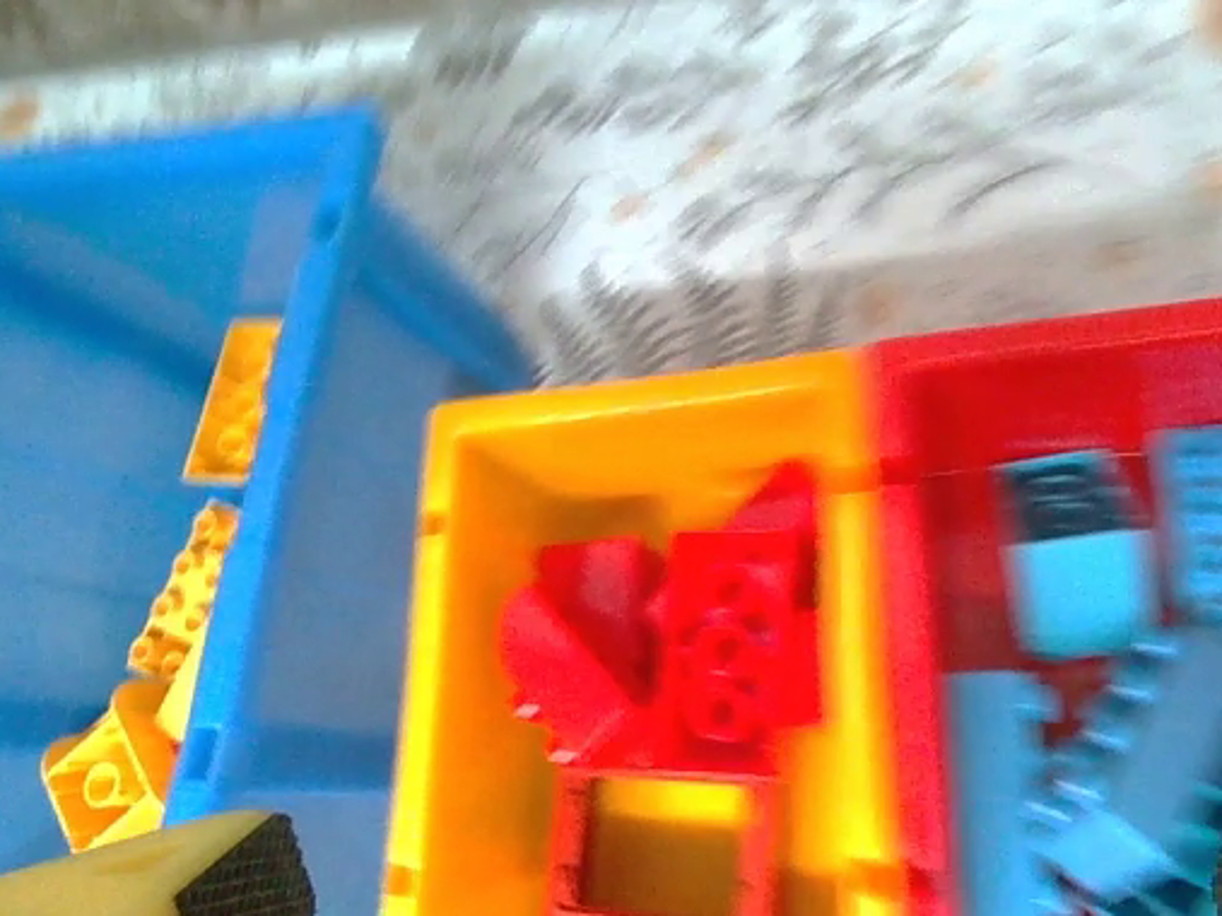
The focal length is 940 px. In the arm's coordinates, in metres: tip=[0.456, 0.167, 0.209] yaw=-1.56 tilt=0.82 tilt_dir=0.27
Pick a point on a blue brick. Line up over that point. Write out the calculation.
Blue brick: pixel (1078, 558)
Where the gripper would land: (900, 837)
Gap right in the picture ≈ 0.046 m
Gap up in the picture ≈ 0.068 m
Picture right, in the arm's axes = (cos(yaw), sin(yaw)) = (cos(-1.56), sin(-1.56)) = (0.011, -1.000)
Picture up, in the arm's axes = (-sin(yaw), cos(yaw)) = (1.000, 0.011)
Move = gap right × picture right + gap up × picture up = 0.046 × (0.011, -1.000) + 0.068 × (1.000, 0.011) = (0.069, -0.045) m
New position = tip + move = (0.456, 0.167) + (0.069, -0.045) = (0.525, 0.122) m
Length of the move = √(0.069² + (-0.045)²) = 0.082 m
Lined up before the move (within 0.02 m)? 0.082 ≥ 0.02, so no
